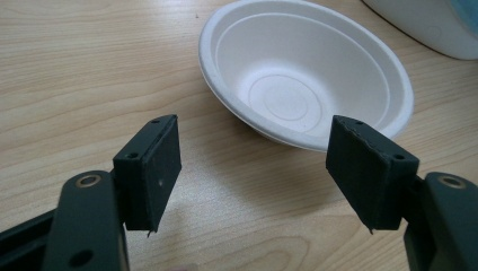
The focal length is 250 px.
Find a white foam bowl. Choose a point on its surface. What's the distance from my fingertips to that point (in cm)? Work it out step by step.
Where the fingertips would meet: pixel (249, 125), depth ≈ 10.8 cm
White foam bowl: pixel (298, 68), depth ≈ 20.5 cm
Ahead = object depth - fingertip depth = 20.5 - 10.8 = 9.7 cm
Right of the fingertips ≈ 4.5 cm
Down from the fingertips ≈ -5.2 cm
Total distance = sqrt(ahead^2 + right^2 + down^2) = sqrt(9.7^2 + 4.5^2 + (-5.2)^2) = 11.9 cm
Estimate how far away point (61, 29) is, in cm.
19.0
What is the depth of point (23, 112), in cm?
14.7
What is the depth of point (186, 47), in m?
0.20
